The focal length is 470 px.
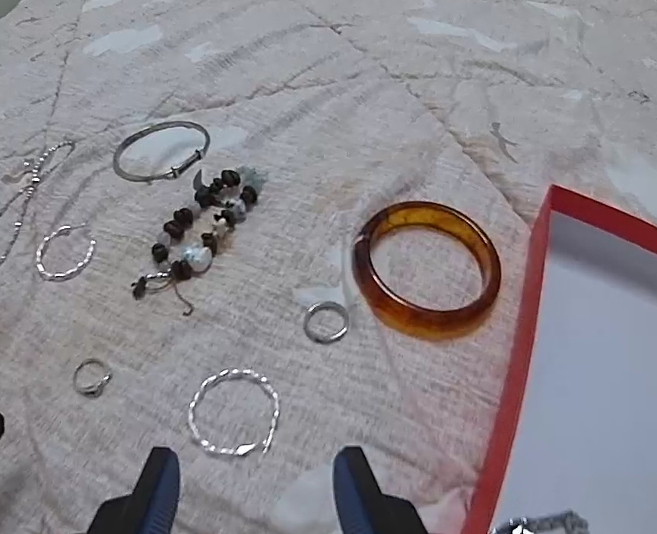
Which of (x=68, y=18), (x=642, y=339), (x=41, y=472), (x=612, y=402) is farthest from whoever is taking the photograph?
(x=68, y=18)

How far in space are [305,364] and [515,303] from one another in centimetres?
10.9

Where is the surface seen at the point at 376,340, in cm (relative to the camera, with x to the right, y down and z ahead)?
(2.2, 3.2, 20.4)

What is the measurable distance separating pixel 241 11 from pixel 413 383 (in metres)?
0.475

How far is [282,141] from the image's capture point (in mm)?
294

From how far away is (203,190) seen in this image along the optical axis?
257 millimetres

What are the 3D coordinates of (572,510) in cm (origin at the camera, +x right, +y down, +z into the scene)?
(10.7, 9.5, 15.7)

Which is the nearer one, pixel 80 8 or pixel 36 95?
pixel 36 95

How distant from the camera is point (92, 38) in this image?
1.564ft

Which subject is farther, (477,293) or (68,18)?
(68,18)

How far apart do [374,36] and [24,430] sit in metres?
0.444

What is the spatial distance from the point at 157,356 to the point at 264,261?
0.230 ft

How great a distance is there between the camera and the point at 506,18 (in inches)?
20.67

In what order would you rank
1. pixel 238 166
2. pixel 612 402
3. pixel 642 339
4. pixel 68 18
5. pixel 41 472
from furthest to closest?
pixel 68 18 → pixel 238 166 → pixel 642 339 → pixel 612 402 → pixel 41 472

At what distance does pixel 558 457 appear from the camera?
17.2 cm

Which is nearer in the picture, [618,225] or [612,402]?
[612,402]

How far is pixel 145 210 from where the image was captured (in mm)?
257

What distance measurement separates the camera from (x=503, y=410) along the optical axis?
0.176 meters

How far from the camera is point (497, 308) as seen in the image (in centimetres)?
21.7

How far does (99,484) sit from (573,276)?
255mm

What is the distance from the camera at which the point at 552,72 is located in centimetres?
41.7

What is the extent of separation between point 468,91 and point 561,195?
17.1 cm

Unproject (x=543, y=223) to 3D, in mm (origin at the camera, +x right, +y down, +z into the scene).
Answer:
(104, -24, 208)
